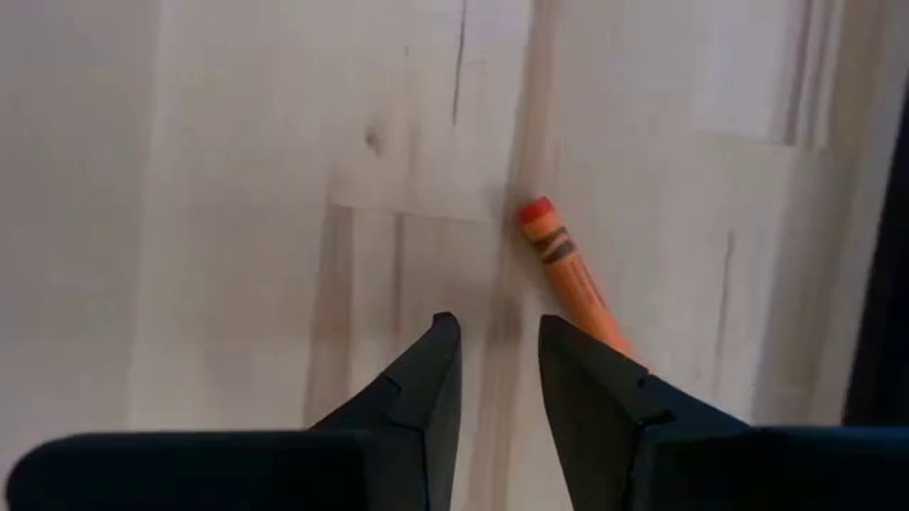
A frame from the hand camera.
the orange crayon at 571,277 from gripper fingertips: 0.8 inches
